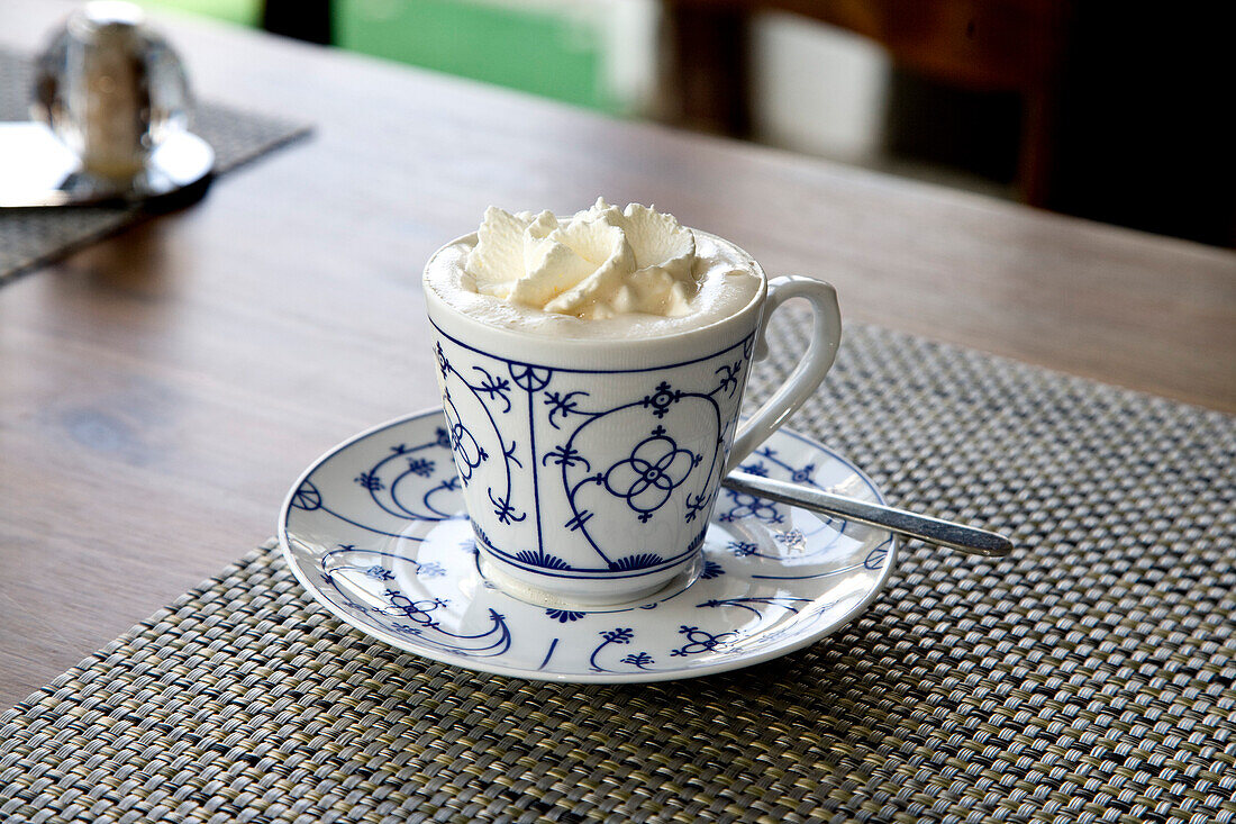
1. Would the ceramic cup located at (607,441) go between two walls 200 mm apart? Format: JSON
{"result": true}
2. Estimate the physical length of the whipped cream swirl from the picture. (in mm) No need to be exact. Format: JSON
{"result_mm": 54}
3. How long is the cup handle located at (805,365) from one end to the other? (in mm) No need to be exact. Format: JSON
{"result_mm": 54}
